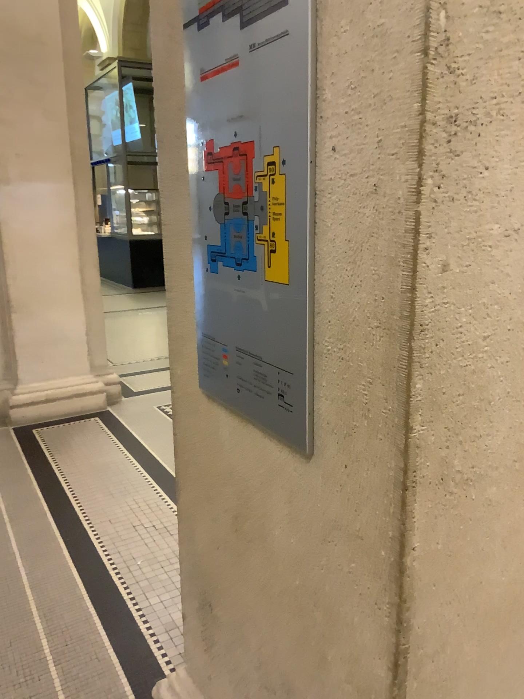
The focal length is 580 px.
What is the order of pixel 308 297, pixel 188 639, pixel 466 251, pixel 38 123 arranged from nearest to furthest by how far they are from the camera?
pixel 466 251 < pixel 308 297 < pixel 188 639 < pixel 38 123

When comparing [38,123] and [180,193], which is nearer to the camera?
[180,193]

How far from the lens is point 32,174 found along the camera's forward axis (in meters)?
4.12

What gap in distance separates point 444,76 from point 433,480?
51 cm

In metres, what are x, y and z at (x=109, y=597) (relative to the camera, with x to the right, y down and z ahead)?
(-0.62, 1.05, 2.38)

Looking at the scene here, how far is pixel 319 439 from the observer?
922mm

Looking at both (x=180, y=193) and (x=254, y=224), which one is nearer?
(x=254, y=224)

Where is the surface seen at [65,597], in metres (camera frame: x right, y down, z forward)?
(-0.80, 1.05, 2.39)

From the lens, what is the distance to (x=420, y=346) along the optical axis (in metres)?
0.73

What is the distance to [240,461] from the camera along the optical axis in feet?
3.87

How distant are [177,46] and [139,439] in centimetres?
316

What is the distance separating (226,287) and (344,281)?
34 centimetres

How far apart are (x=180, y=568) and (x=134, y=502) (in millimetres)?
1622

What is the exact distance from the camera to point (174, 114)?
1.25m

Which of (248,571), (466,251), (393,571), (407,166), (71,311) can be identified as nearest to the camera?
(407,166)

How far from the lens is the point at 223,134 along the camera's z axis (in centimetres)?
104

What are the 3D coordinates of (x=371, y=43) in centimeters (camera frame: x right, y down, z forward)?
(13, -36, 71)

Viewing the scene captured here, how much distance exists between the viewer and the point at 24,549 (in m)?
2.73

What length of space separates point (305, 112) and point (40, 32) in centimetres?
399

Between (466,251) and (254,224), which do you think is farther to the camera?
(254,224)

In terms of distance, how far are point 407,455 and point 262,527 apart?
473mm

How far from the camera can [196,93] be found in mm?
1114

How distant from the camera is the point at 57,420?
4.40m
